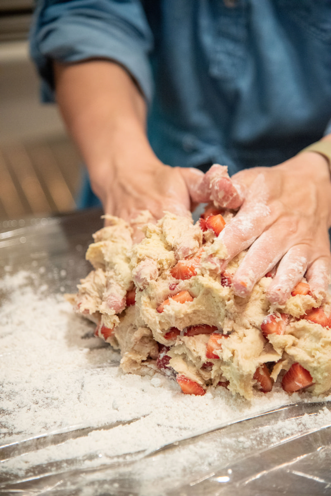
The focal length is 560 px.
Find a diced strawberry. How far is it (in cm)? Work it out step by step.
Location: (176, 298)
Endpoints: (156, 308), (189, 294)
Size in pixels = √((189 - 156)² + (308 - 294)²) = 36 px
Actual size ≈ 3.0 cm
Distance = focal length × actual size / size in pixels = 560 × 3.0 / 36 = 46.7 cm
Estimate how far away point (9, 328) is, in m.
0.548
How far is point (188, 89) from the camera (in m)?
0.672
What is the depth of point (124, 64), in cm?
64.0
